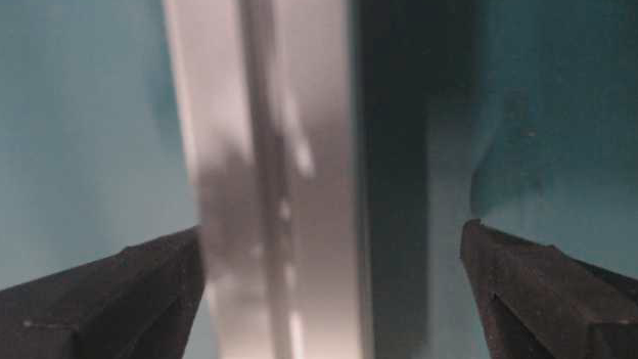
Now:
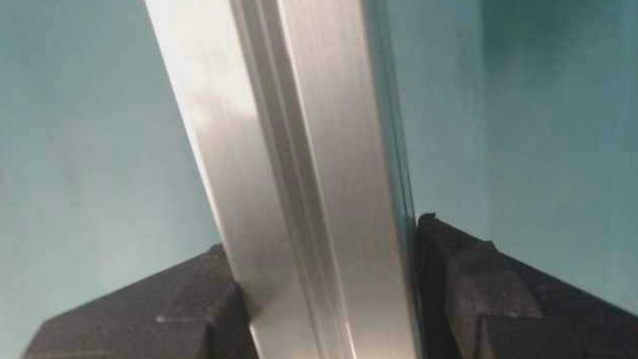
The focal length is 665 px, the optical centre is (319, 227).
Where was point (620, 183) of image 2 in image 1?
out of view
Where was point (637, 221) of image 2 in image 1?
out of view
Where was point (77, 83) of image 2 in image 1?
out of view
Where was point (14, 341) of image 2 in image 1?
out of view
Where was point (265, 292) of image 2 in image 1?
moved
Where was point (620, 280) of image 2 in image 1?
out of view
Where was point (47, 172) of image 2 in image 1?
out of view
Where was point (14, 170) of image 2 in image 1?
out of view
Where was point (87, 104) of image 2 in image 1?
out of view
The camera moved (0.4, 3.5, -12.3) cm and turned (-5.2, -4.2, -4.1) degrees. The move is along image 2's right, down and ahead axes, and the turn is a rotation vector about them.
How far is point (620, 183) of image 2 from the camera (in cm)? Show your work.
Match in image 1: out of view, so can't triangulate
Depth by eye ~ 28.7 cm
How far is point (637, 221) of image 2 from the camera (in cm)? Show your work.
Match in image 1: out of view, so can't triangulate
Depth by eye ~ 29.4 cm
